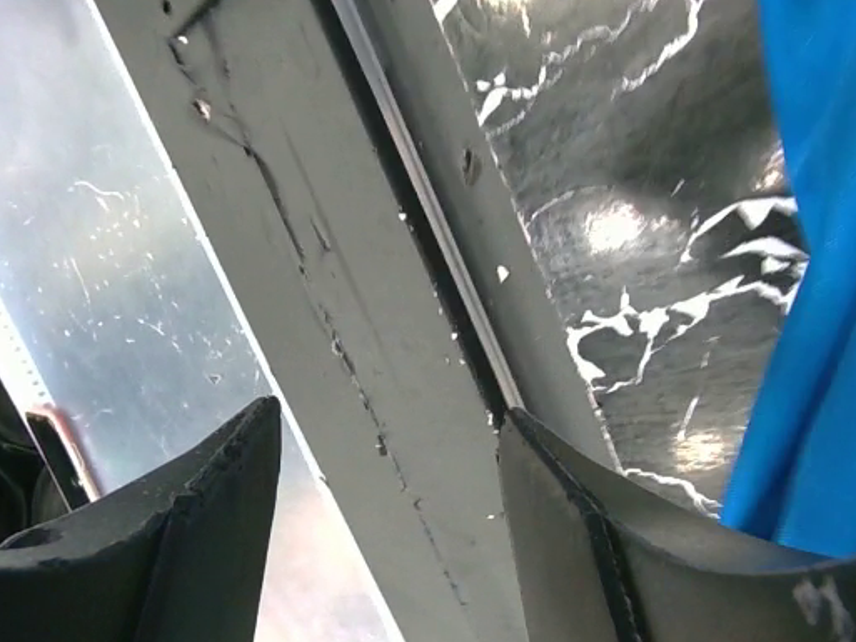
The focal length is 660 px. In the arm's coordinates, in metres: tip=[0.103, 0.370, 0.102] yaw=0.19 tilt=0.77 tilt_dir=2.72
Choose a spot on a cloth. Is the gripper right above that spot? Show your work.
Cloth: pixel (823, 482)
Going straight down, the gripper lands at: (559, 293)
Error right in the image ≈ 0.084 m
Error up in the image ≈ -0.023 m
Image right, in the arm's axes = (cos(yaw), sin(yaw)) = (cos(0.19), sin(0.19)) = (0.982, 0.189)
Image up, in the arm's axes = (-sin(yaw), cos(yaw)) = (-0.189, 0.982)
Move = error right × image right + error up × image up = 0.084 × (0.982, 0.189) + (-0.023) × (-0.189, 0.982) = (0.087, -0.007) m
New position = tip + move = (0.103, 0.370) + (0.087, -0.007) = (0.190, 0.363) m
Distance to move = √(0.087² + (-0.007)²) = 0.087 m
Lined up (within 0.02 m)? 0.087 ≥ 0.02, so no
